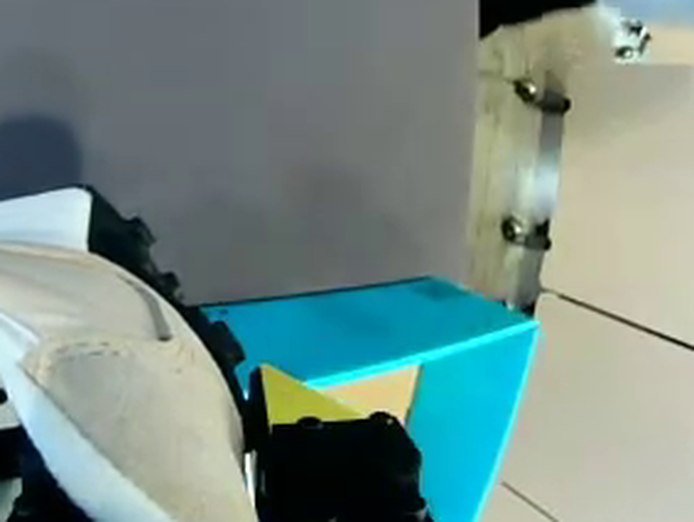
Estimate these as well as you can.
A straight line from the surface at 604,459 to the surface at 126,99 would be 187.9 centimeters long.
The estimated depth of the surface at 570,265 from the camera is 176.9 centimeters.
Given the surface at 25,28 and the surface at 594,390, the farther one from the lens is the surface at 594,390.
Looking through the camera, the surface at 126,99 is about 32.3 centimeters away.
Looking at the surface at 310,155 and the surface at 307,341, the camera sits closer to the surface at 307,341.
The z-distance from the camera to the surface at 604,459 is 159.5 centimeters.
